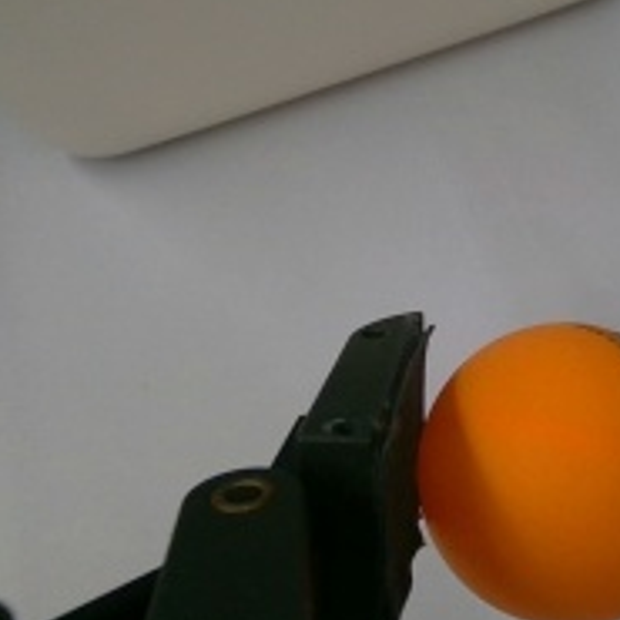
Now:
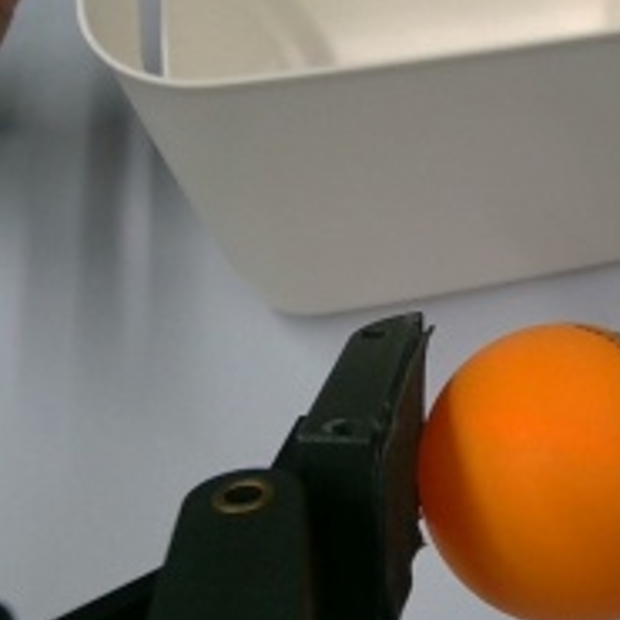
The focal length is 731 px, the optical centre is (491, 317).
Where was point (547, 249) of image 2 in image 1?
[370, 20]
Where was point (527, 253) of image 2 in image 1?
[345, 27]
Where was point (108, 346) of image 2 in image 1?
out of view
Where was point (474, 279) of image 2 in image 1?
[294, 78]
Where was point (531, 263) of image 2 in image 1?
[356, 44]
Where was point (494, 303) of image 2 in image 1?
[332, 111]
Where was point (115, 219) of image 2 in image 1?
out of view
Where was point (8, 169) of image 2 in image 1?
out of view
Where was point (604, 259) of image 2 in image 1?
[451, 35]
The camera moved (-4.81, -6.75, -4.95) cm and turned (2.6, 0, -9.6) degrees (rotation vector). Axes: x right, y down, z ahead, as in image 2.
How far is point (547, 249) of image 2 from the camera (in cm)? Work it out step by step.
In image 1: (370, 20)
Lens distortion: small
With the camera's turn undone = (370, 20) rotated by (-2.6, 0, 9.6) degrees = (420, 42)
Shift in y = 42 - 249 = -207 px
Pixels from centre = 42 - 317 = -275 px
Depth = (focal length · move down - pixels from centre · move ahead) / shift = (731 · (-6.75) - (-275) · (-4.95)) / (-207) = (-4934.25 - 1361.25) / (-207) = -6295.5 / (-207) = 30.4 cm
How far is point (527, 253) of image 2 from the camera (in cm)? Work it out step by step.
In image 1: (345, 27)
Lens distortion: small
With the camera's turn undone = (345, 27) rotated by (-2.6, 0, 9.6) degrees = (394, 45)
Shift in y = 45 - 253 = -208 px
Pixels from centre = 45 - 317 = -272 px
Depth = (focal length · move down - pixels from centre · move ahead) / shift = (731 · (-6.75) - (-272) · (-4.95)) / (-208) = (-4934.25 - 1346.4) / (-208) = -6280.65 / (-208) = 30.2 cm
